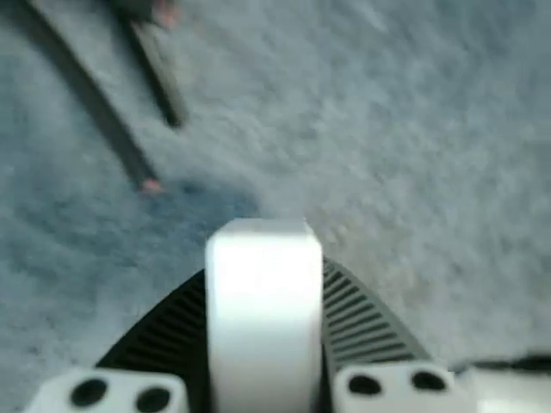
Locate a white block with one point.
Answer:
[263, 301]

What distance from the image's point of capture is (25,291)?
139 mm

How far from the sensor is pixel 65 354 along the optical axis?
0.153 m

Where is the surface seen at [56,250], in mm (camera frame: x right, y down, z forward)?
(-75, 14, 134)

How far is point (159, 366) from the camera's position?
0.275 ft

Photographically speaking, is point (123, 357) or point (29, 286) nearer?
point (123, 357)

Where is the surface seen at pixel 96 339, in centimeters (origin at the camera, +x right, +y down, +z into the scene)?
(-6.9, 5.0, 15.1)

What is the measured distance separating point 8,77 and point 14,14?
17 millimetres

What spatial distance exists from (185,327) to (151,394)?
22 millimetres

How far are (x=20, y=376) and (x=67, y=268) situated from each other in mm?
58

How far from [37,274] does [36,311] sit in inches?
0.67

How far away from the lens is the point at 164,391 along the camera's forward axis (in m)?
0.074

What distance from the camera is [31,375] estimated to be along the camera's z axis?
0.512ft

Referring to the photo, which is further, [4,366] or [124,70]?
[4,366]

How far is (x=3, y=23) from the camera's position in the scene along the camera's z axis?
10.3cm

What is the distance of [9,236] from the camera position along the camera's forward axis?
129 millimetres

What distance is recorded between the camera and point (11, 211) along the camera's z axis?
126 millimetres
